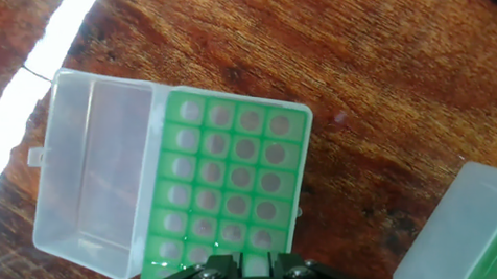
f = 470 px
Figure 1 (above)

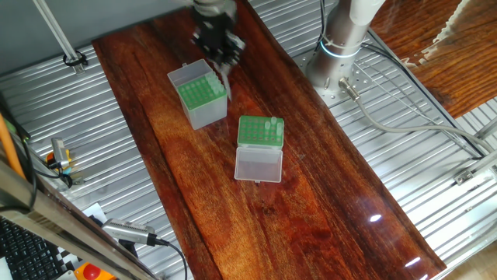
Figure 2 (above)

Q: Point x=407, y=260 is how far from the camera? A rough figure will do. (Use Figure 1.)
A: 38 cm
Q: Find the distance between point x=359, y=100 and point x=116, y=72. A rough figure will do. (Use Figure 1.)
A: 21 cm
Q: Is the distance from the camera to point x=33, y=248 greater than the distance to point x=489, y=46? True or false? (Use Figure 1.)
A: true
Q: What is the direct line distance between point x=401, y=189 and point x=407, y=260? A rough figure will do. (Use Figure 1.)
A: 6 cm
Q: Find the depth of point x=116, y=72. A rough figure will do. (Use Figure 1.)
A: 42 cm
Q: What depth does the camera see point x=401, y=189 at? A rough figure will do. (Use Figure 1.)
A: 39 cm
